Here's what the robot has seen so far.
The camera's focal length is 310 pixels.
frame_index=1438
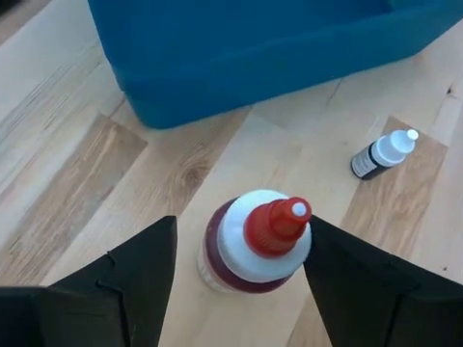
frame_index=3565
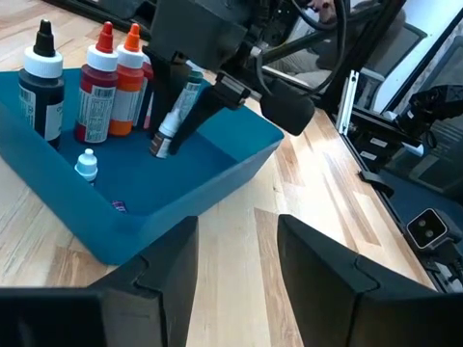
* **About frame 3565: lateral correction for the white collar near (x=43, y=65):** left: 0.14 metres
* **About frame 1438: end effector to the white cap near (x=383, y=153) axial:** 0.08 metres
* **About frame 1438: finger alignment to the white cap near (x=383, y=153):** right: 0.09 metres / up: 0.01 metres
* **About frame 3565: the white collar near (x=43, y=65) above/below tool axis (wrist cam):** up: 0.05 metres
